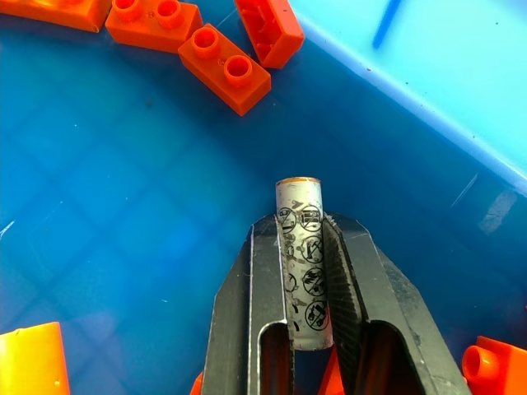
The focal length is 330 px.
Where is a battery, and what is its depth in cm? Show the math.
Pixel: (302, 260)
Edge pixels: (296, 177), (310, 350)
Size in the image = √((310 − 296)² + (350 − 177)²) = 174 px
Real size ≈ 4.6 cm
Depth = focal length × real size / size in the image = 330 × 4.6 / 174 = 8.7 cm
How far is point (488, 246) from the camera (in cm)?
9.8
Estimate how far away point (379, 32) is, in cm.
11.3
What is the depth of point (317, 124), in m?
0.108
